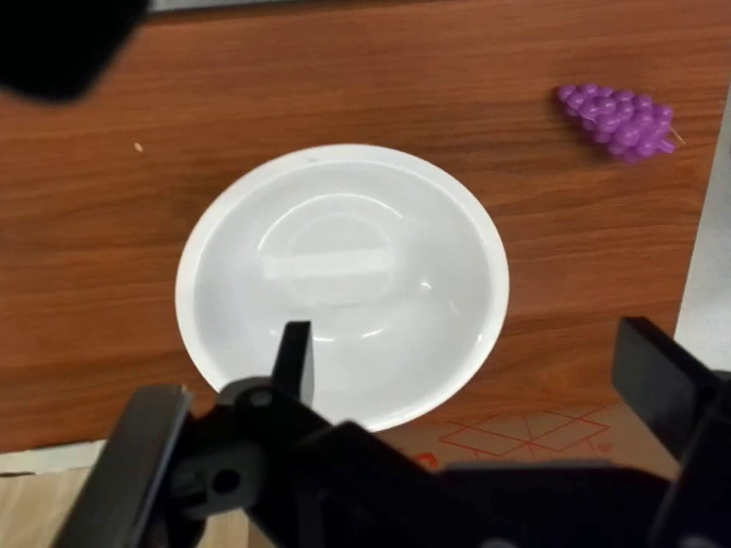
How big is the depth gap between the point at (6, 413) and the point at (37, 199) in inches?
3.1
For this image, determine the depth of the point at (524, 180). Report lengths in inches.
16.2
Can you tell how far the point at (360, 232) is from the camera in inches?
16.4
